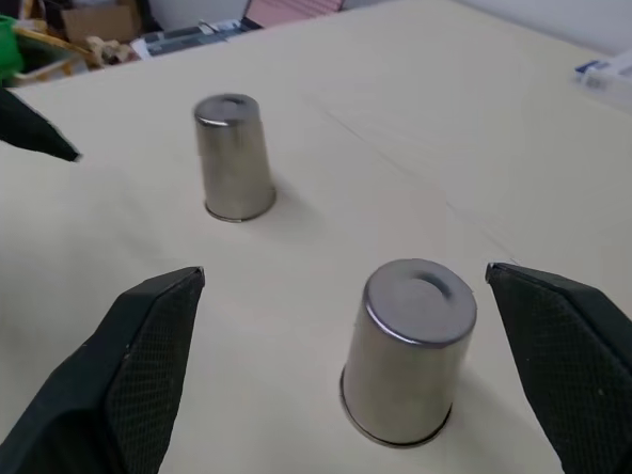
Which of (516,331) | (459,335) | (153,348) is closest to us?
(153,348)

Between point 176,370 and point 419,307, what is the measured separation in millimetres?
111

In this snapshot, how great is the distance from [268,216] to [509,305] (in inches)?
9.81

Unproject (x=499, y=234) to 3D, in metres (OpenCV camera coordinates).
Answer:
(0.137, -0.002, 0.319)

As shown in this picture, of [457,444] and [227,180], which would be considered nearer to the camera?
[457,444]

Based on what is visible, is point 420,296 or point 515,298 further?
point 420,296

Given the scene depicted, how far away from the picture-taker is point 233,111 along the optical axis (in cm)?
28.6

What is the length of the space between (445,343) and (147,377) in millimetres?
122

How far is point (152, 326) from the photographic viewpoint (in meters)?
0.07

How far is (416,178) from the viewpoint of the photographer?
0.37 metres

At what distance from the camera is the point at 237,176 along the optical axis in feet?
1.00

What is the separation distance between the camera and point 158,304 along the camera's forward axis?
74 mm

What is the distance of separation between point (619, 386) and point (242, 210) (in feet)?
0.92

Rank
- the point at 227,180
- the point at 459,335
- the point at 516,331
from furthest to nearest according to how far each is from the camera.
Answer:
1. the point at 227,180
2. the point at 459,335
3. the point at 516,331

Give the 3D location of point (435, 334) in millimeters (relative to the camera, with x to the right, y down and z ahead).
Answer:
(45, 37, 161)

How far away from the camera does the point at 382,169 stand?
37.8 cm

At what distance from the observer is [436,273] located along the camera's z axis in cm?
18.0

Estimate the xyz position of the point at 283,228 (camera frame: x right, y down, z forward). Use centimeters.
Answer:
(-2.5, -0.6, 31.9)

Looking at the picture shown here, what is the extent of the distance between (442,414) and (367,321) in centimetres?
7.1

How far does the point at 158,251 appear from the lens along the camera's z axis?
11.78 inches

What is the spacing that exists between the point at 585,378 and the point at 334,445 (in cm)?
16.1

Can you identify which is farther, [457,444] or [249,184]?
[249,184]

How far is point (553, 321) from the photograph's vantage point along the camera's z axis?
78mm
